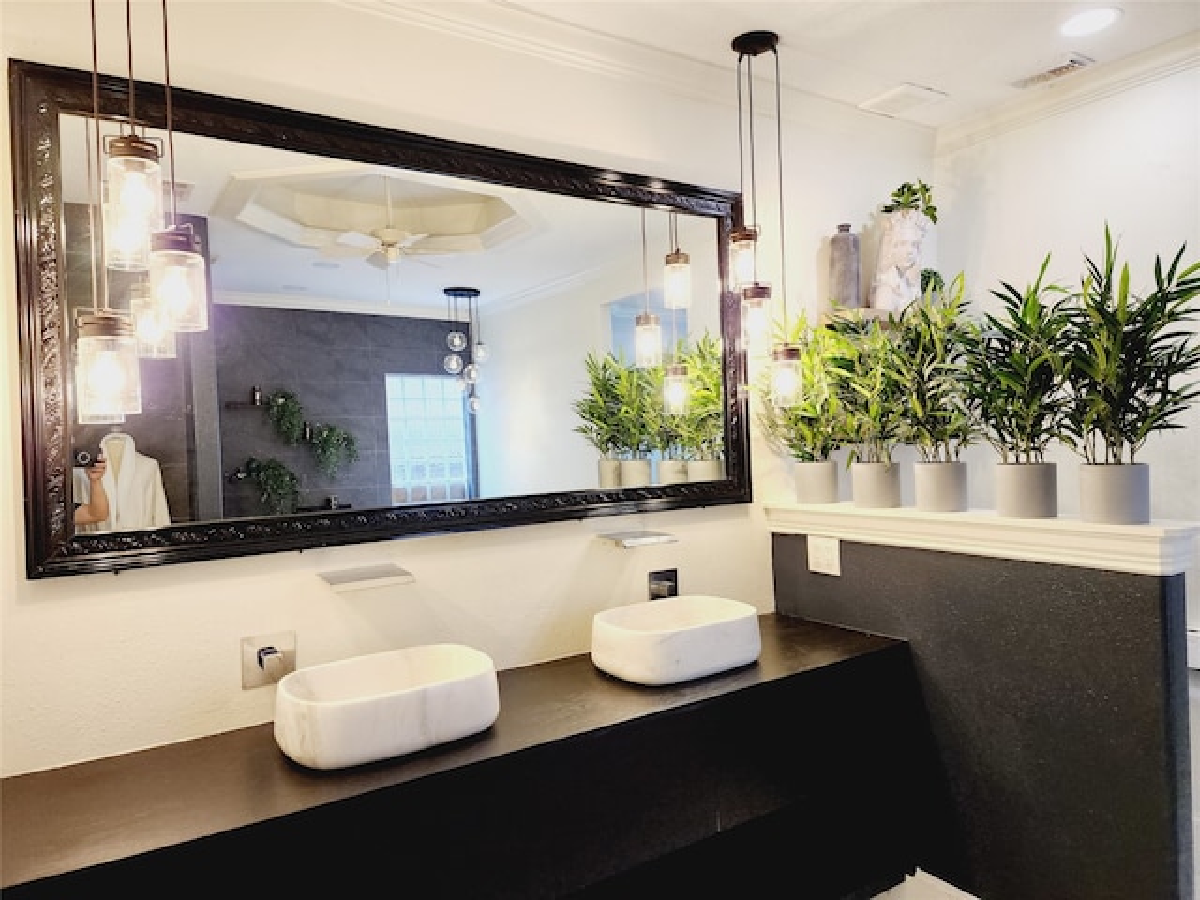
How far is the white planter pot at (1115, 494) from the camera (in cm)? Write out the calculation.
Edge pixels: (1080, 494), (1150, 494)
Physical span ≈ 15.7 cm
Span in pixels = 1150 − 1080 = 70 px
Focal length ≈ 750 px
Depth = focal length × physical span ÷ span in pixels = 750 × 15.7 ÷ 70 = 168.2 cm
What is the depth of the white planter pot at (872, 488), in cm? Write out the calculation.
Edge pixels: (851, 485), (900, 485)
Physical span ≈ 14.7 cm
Span in pixels = 900 − 851 = 49 px
Depth = focal length × physical span ÷ span in pixels = 750 × 14.7 ÷ 49 = 225.0 cm
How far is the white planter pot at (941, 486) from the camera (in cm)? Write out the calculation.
Edge pixels: (914, 486), (968, 486)
Physical span ≈ 14.5 cm
Span in pixels = 968 − 914 = 54 px
Depth = focal length × physical span ÷ span in pixels = 750 × 14.5 ÷ 54 = 201.4 cm
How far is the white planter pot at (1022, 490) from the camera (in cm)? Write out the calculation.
Edge pixels: (995, 491), (1057, 491)
Physical span ≈ 15.4 cm
Span in pixels = 1057 − 995 = 62 px
Depth = focal length × physical span ÷ span in pixels = 750 × 15.4 ÷ 62 = 186.3 cm
